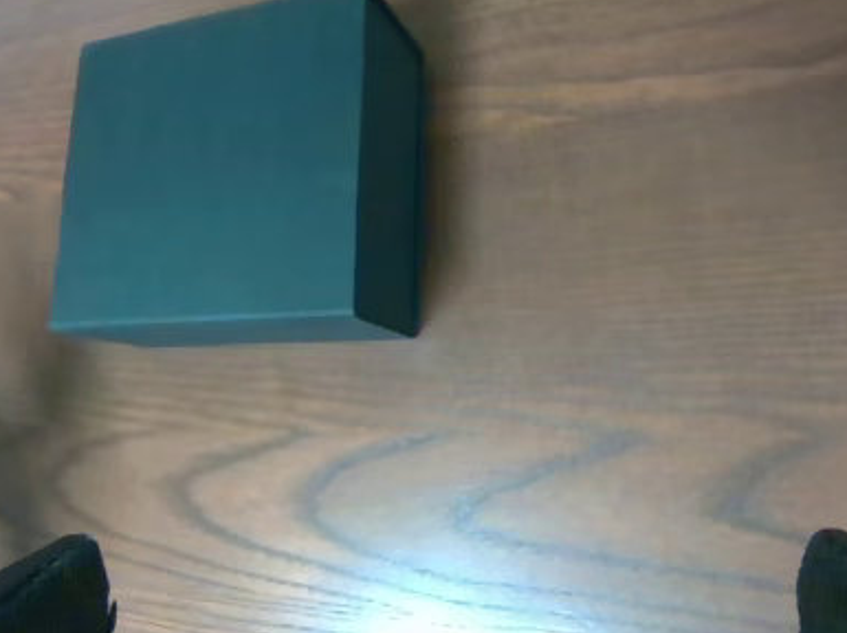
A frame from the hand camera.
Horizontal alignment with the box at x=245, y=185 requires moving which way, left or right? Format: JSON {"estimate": "left"}
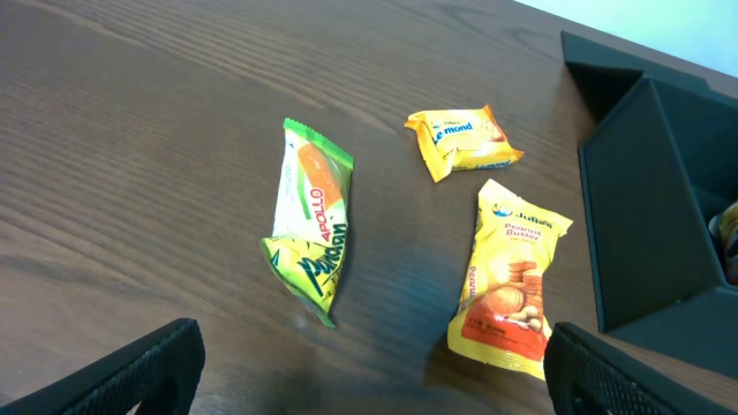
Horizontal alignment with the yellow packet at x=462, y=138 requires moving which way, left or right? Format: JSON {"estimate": "right"}
